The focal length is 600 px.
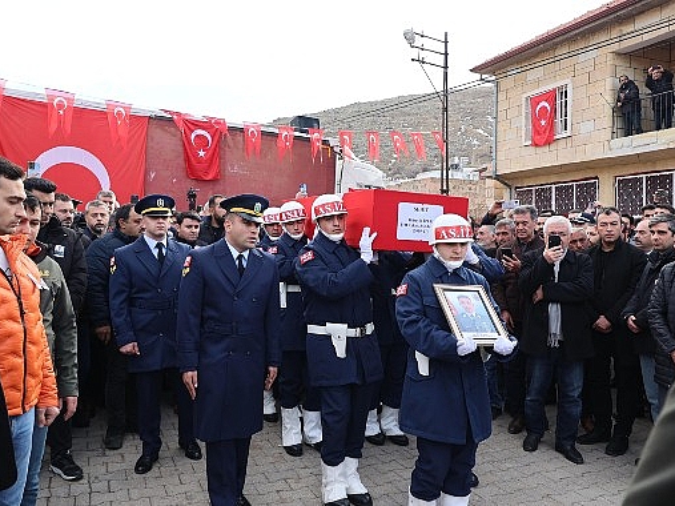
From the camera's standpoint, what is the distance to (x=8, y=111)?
1143cm

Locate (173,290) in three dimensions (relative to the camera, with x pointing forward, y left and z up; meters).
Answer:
(5.42, 1.47, -0.34)

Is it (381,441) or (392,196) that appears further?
(381,441)

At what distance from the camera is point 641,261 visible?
5.68 m

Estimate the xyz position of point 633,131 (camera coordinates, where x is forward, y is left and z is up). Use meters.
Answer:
(14.56, -7.35, 3.03)

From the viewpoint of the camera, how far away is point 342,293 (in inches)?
180

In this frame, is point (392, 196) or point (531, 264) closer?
point (392, 196)

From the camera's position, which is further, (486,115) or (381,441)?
(486,115)

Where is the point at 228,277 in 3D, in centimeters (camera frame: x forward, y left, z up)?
(424, 77, -17)

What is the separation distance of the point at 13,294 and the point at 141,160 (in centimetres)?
1050

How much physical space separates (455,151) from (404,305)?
2342 inches

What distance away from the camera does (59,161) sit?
11.9m

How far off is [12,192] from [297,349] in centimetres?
349

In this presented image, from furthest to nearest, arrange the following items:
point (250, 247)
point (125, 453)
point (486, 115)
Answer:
point (486, 115)
point (125, 453)
point (250, 247)

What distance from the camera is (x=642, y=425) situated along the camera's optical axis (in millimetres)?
6235

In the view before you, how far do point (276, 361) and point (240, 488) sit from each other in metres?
0.91

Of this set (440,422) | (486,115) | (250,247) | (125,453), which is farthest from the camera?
(486,115)

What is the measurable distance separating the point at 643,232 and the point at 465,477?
4.21 metres

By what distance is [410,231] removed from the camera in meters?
4.85

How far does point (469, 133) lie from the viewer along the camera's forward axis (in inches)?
2627

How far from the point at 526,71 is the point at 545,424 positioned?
542 inches

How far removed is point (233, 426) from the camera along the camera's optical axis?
4053 mm

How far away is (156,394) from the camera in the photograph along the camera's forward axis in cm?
531
